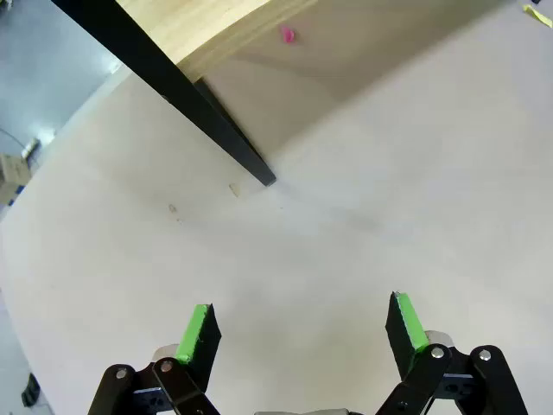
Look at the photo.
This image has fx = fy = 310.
**Question:** the depth at pixel [294, 67] (centimeters)?
**Answer:** 26.6 cm

**Question:** the depth at pixel [327, 157] (centimeters)?
**Answer:** 24.8 cm

**Question:** the depth at pixel [437, 273] (centimeters)?
**Answer:** 22.2 cm

**Question:** the depth at pixel [465, 117] (centimeters)?
**Answer:** 23.1 cm

**Question:** the depth at pixel [341, 132] (centimeters)?
**Answer:** 25.0 cm

**Question:** the depth at pixel [487, 82] (centimeters)?
**Answer:** 23.0 cm

**Question:** How far is pixel [346, 19] from where the picture was taken (centimeters)?
**Answer:** 26.4 cm

**Question:** Estimate how far pixel [437, 273] lies from pixel [327, 157] in the physical scene. Report lengths in centimeters.
**Answer:** 12.8 cm

